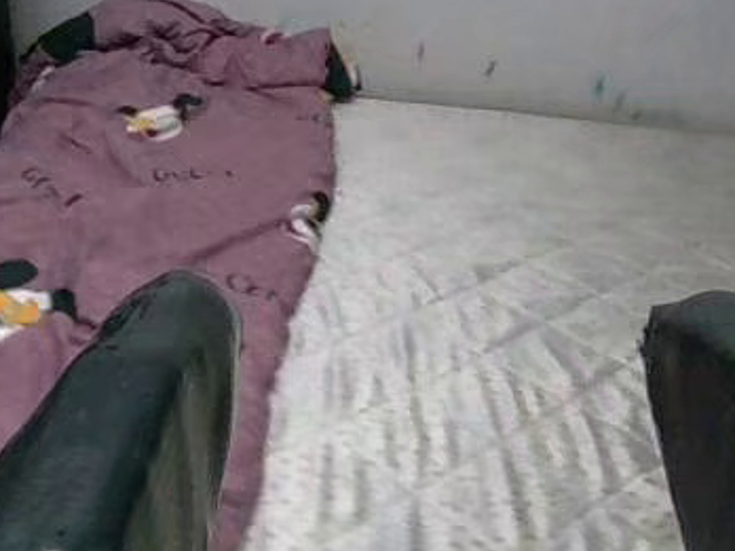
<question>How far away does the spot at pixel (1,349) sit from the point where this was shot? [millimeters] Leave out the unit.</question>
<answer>723</answer>
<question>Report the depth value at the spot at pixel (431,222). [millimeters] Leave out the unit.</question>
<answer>1031</answer>
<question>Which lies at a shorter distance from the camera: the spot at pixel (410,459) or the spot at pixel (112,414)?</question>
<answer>spot at pixel (112,414)</answer>
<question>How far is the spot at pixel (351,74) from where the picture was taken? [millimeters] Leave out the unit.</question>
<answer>1395</answer>
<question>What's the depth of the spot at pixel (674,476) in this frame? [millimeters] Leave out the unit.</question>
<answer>96</answer>
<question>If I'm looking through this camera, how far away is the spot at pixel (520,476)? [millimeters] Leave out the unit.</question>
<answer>663</answer>
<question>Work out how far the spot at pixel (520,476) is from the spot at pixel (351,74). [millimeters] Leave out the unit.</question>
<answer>888</answer>
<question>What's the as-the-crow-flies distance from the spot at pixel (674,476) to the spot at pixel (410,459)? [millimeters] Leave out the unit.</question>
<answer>586</answer>
